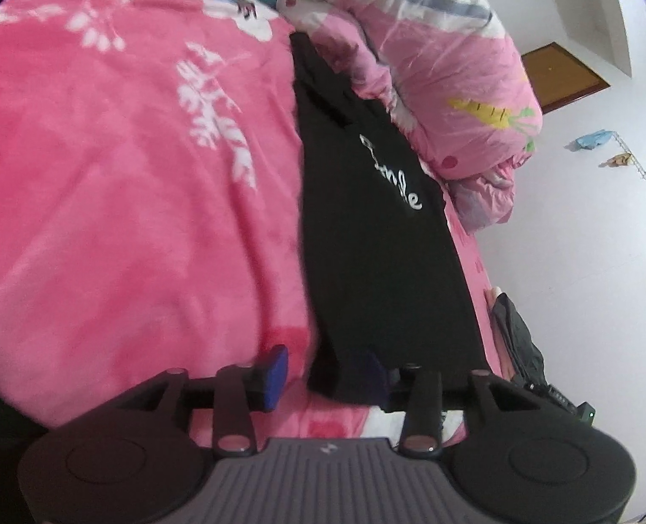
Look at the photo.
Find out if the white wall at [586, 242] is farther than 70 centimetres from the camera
yes
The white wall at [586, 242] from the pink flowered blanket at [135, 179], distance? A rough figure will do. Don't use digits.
one hundred eighty-nine centimetres
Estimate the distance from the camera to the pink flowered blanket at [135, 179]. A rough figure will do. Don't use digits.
thirteen centimetres
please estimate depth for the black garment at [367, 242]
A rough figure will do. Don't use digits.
thirty centimetres
